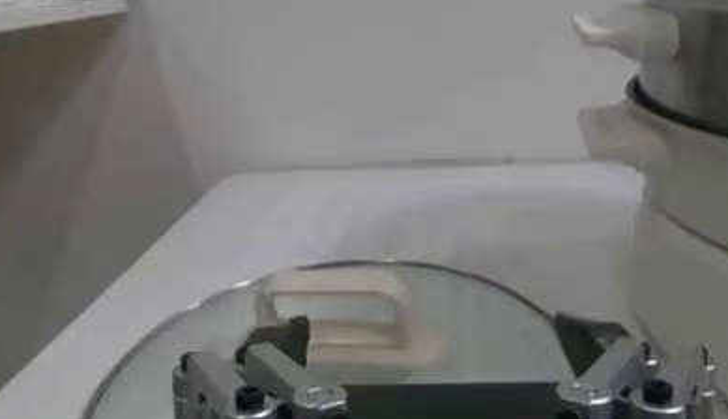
Of the two, the surface at (654, 40) and the surface at (539, 133), the farther is the surface at (539, 133).
Checking the surface at (717, 72) against the surface at (448, 64), the one with less depth is the surface at (717, 72).
The depth of the surface at (349, 81) is 0.686 m.
